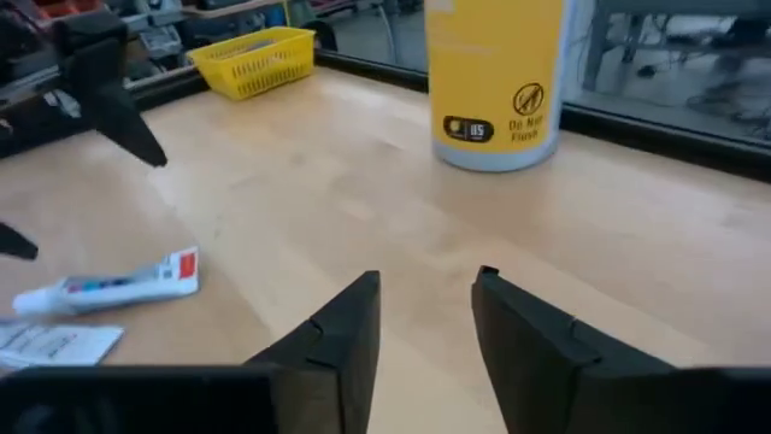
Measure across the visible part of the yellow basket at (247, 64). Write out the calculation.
True span ≈ 15.6 cm
Opposite edges: (204, 78), (313, 47)
Span in pixels = √((313 - 204)² + (78 - 47)²) = 113 px
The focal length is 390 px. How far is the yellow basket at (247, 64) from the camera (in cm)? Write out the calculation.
Distance = focal length × true span / span in pixels = 390 × 15.6 / 113 = 53.8 cm
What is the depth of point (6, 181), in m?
0.41
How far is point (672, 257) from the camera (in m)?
0.22
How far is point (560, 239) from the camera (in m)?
0.24
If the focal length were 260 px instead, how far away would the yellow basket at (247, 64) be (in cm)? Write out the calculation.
Distance = focal length × true span / span in pixels = 260 × 15.6 / 113 = 35.9 cm
